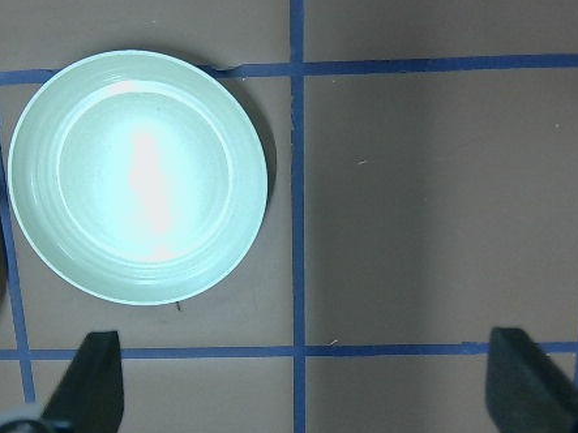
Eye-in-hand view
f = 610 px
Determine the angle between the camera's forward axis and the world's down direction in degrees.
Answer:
17°.
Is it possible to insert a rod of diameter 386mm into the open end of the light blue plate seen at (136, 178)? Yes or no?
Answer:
No.
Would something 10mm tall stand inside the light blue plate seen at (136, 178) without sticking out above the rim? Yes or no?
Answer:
Yes.
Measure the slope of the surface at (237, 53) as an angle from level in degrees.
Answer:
0°.
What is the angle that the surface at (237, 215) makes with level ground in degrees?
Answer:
25°.
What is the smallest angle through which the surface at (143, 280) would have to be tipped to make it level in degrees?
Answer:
31°.
